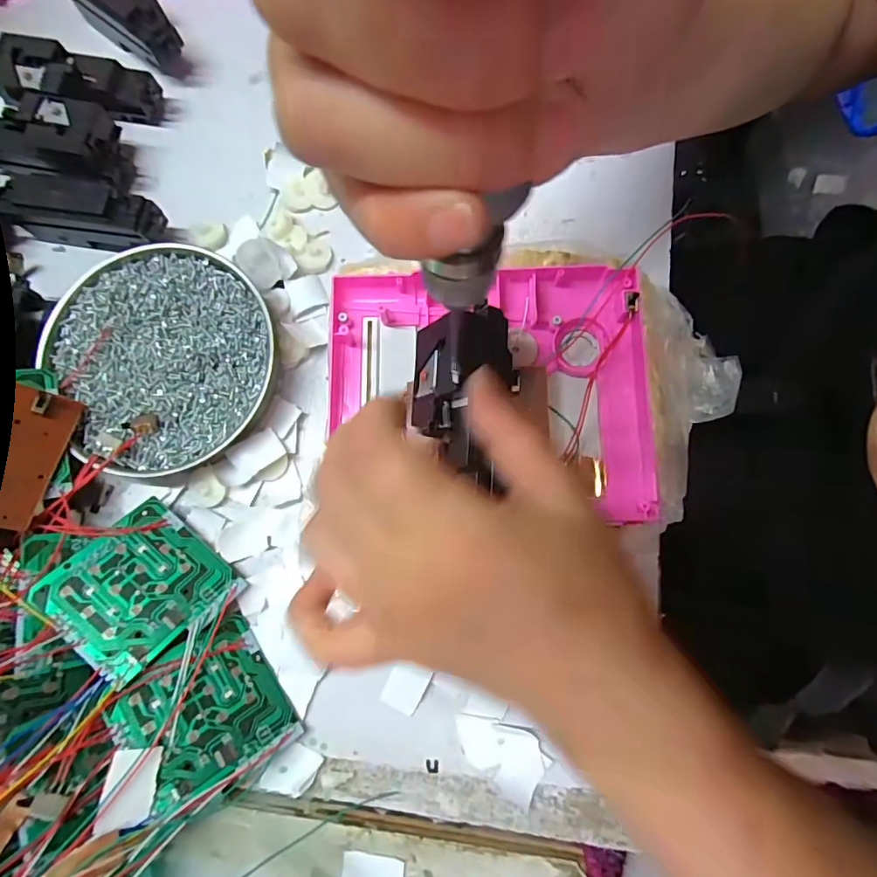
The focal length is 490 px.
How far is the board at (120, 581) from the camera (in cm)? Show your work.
Opposite edges: (67, 643), (199, 536)
Real size ~ 8.9 cm
Apparent size = sqrt((199 - 67)**2 + (643 - 536)**2) = 170 px
Depth = focal length * real size / apparent size = 490 * 8.9 / 170 = 25.7 cm
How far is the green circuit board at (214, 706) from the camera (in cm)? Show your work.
Opposite edges: (119, 744), (266, 660)
Real size ~ 8.6 cm
Apparent size = sqrt((266 - 119)**2 + (744 - 660)**2) = 169 px
Depth = focal length * real size / apparent size = 490 * 8.6 / 169 = 24.9 cm
